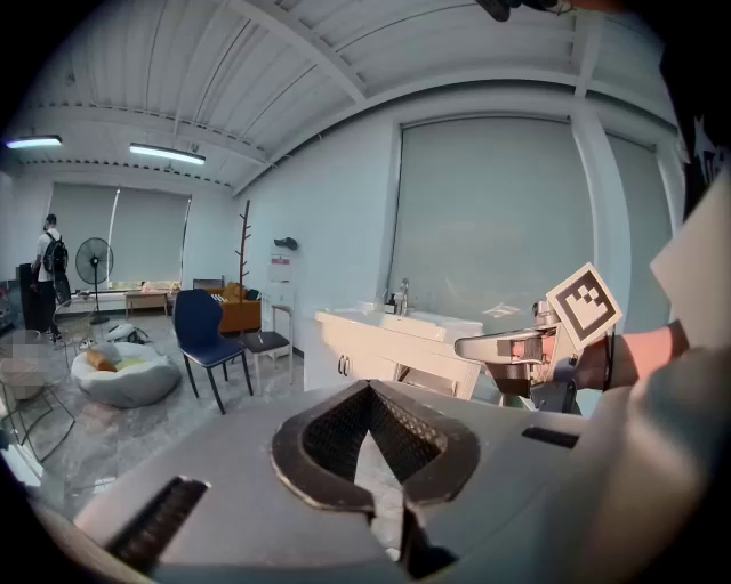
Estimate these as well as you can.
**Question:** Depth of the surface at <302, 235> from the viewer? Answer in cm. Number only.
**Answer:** 190

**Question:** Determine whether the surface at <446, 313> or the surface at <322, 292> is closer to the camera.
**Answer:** surface at <446, 313>

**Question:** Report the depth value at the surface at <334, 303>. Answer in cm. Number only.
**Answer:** 163

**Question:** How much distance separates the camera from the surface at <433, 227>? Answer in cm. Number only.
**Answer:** 127

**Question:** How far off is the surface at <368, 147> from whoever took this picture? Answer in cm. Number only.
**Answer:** 138

